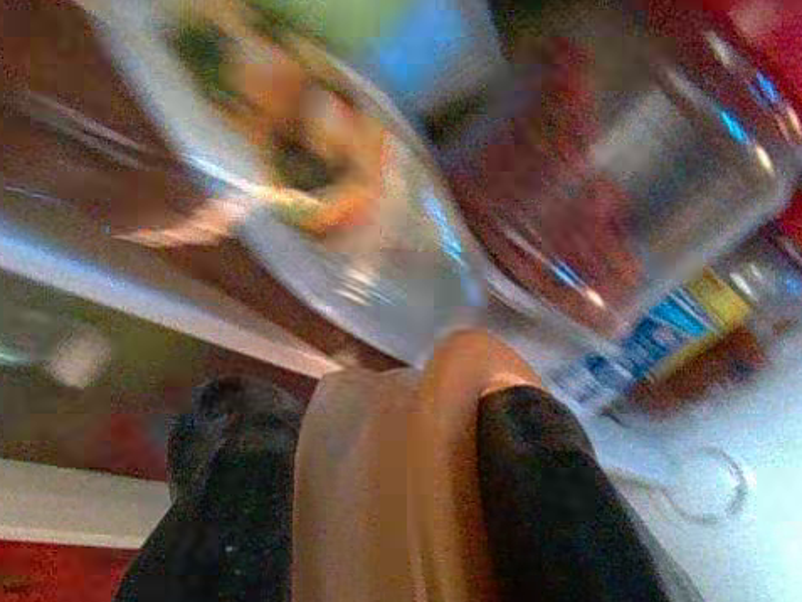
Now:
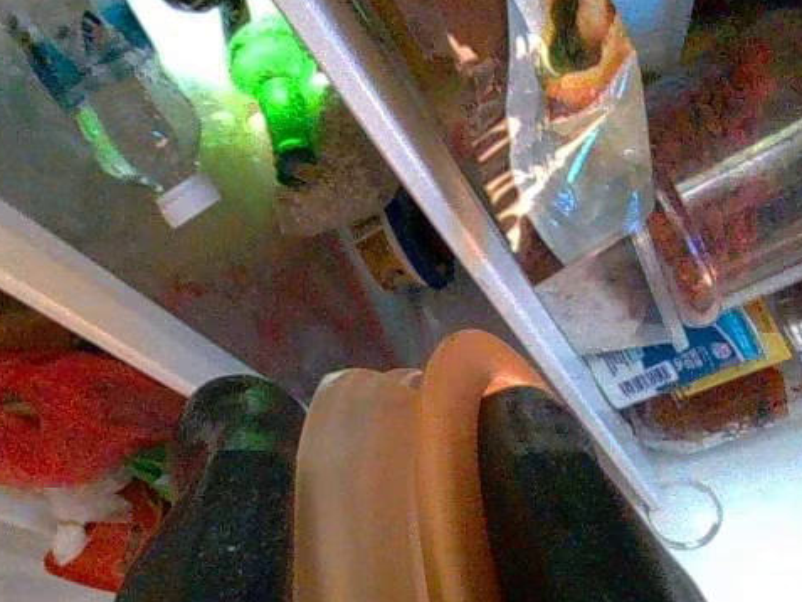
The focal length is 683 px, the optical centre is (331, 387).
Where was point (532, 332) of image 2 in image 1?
hidden
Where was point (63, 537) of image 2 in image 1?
out of view
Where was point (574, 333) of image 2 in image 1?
hidden
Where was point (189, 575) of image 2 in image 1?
on the gripper
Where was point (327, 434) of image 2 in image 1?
on the gripper
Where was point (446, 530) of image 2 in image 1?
on the gripper
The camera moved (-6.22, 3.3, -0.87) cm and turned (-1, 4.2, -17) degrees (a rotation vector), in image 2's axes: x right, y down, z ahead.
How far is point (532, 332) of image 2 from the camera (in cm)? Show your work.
In image 1: hidden, so can't triangulate
Estimated depth ≈ 28.4 cm
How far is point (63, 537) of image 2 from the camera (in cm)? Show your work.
In image 1: out of view, so can't triangulate
Estimated depth ≈ 46.1 cm
